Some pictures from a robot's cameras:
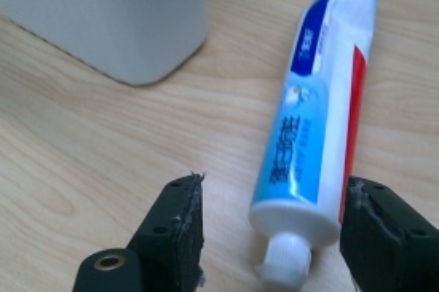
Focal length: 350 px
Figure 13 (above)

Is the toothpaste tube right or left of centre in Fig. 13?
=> right
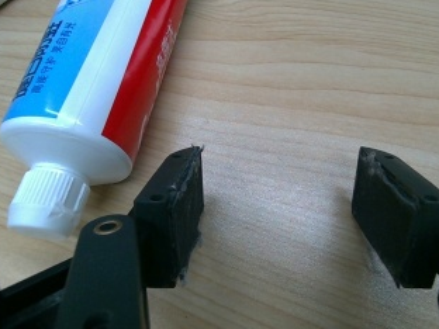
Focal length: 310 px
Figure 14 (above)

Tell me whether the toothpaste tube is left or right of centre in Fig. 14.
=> left
